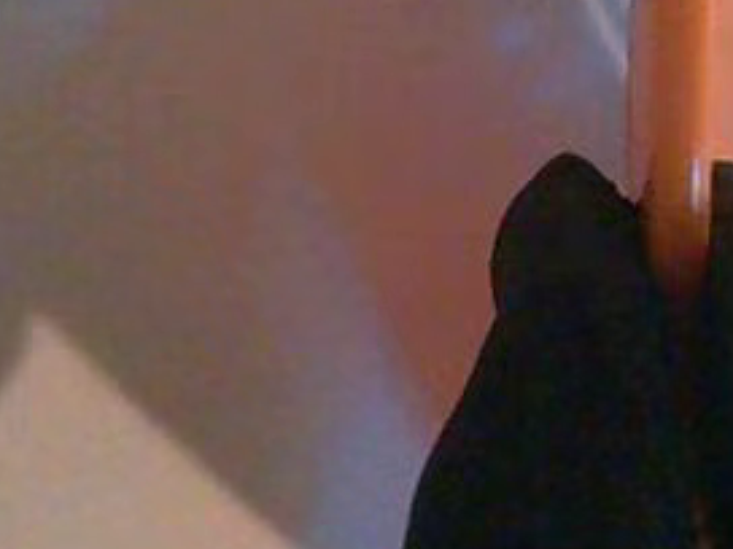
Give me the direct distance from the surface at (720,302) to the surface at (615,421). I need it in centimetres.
1.5 cm
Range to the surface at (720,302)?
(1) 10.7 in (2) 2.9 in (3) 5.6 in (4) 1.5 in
(2) 2.9 in
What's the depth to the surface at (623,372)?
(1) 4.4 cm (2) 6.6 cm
(2) 6.6 cm
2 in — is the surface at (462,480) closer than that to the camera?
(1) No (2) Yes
(1) No
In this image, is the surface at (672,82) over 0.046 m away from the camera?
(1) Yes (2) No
(1) Yes
